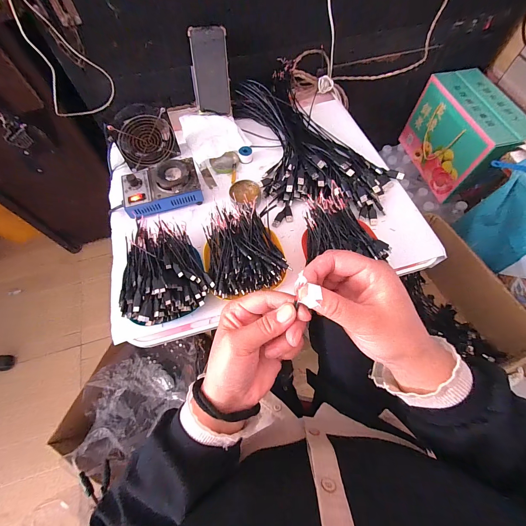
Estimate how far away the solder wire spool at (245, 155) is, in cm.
60.9
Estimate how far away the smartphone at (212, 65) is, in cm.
61.6
